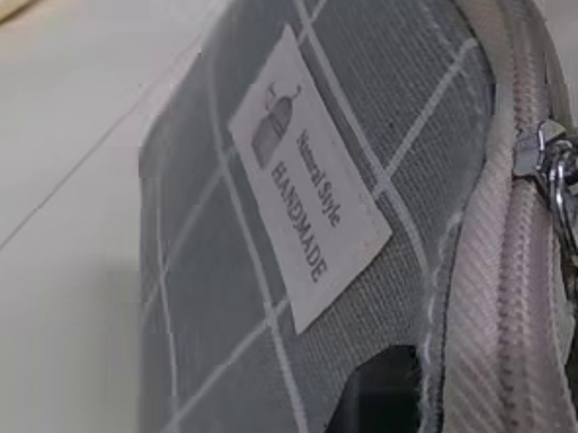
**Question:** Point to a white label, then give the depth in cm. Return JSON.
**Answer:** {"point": [291, 178], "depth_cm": 14.6}

